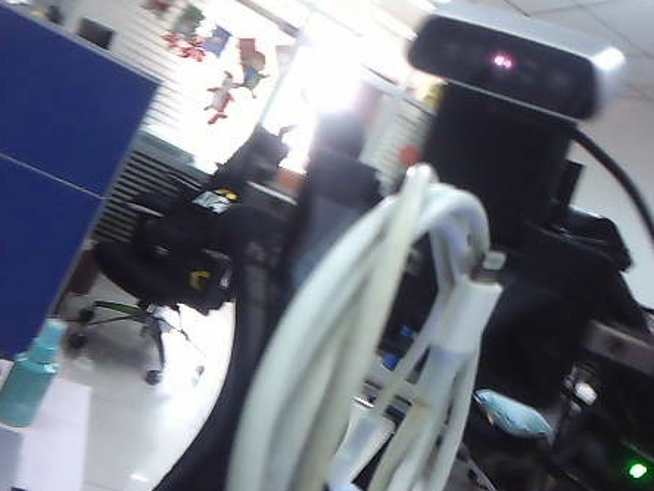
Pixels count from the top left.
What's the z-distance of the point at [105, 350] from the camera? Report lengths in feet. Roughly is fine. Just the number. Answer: 10
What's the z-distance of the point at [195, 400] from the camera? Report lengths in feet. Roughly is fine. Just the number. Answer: 9
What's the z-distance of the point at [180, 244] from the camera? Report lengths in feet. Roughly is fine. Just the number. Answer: 10
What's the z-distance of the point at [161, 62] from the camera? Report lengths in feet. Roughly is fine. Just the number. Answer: 13
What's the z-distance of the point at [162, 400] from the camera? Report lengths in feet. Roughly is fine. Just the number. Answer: 9
